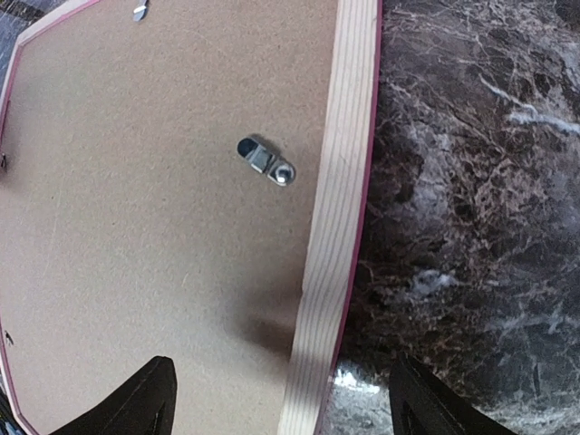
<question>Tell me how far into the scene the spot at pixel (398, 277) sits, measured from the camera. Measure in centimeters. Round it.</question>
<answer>11 cm</answer>
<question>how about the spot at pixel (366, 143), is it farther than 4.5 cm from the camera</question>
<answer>yep</answer>
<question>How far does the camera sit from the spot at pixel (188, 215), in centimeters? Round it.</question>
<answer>13 cm</answer>
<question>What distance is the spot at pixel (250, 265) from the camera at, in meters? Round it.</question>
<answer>0.12 m</answer>
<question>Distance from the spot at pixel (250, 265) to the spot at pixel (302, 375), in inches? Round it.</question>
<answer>2 in</answer>
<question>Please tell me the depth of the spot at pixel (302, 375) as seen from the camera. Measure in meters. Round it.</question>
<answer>0.11 m</answer>
